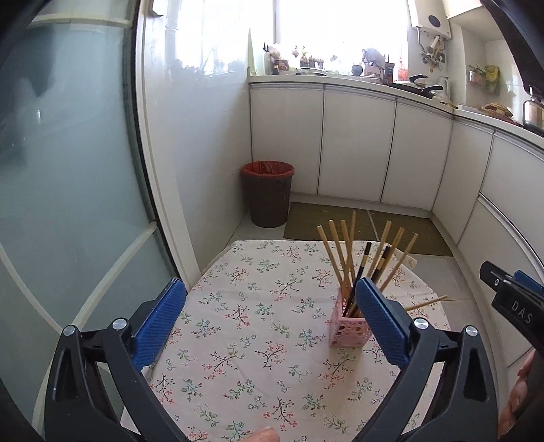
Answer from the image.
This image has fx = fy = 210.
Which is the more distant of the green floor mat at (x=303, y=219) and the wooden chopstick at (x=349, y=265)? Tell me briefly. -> Farther: the green floor mat
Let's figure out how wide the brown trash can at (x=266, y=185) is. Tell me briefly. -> roughly 23.2 centimeters
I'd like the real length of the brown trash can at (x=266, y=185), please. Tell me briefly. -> About 37.2 centimeters.
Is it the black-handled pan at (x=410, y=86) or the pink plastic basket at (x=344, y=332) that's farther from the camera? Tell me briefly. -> The black-handled pan is more distant.
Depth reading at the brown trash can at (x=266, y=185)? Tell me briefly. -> I'd say 96.7 centimeters.
